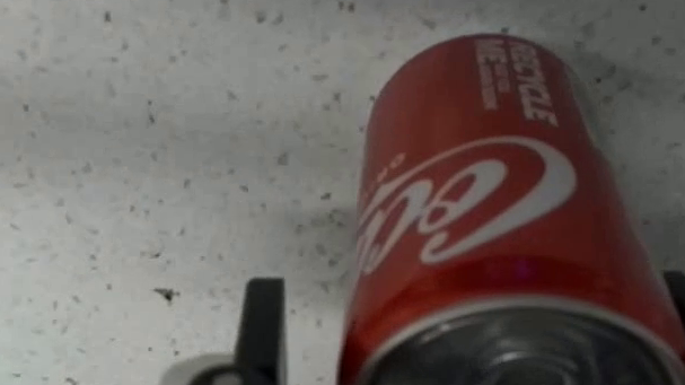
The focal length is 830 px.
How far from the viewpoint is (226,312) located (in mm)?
252

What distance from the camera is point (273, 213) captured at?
0.760ft

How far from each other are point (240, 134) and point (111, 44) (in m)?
0.04

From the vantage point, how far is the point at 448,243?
0.13m

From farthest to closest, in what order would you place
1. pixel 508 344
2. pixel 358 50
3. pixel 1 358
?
pixel 1 358, pixel 358 50, pixel 508 344

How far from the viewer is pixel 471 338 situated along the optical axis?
0.12 m

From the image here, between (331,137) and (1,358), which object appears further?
(1,358)

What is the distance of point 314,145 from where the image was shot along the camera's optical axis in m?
0.22

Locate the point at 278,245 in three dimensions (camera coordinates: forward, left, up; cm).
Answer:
(23.7, 1.9, -1.5)

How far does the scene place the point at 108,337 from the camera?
26.1cm

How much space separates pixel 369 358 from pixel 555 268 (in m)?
0.03

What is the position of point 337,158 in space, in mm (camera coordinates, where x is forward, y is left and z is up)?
(220, 1, 9)

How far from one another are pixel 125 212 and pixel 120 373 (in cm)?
6.5

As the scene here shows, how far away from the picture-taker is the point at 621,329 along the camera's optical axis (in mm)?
120

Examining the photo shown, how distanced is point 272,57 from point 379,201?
0.07 metres

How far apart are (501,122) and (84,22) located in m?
0.11

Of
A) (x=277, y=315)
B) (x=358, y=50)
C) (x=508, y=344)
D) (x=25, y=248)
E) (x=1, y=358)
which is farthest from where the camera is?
(x=1, y=358)

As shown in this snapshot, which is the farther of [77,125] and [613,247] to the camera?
[77,125]

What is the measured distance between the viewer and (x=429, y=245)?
0.431ft

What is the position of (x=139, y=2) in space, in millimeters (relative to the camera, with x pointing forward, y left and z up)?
(203, 50, 46)

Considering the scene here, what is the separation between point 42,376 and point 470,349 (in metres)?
0.20

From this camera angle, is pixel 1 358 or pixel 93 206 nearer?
pixel 93 206

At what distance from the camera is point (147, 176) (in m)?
0.23
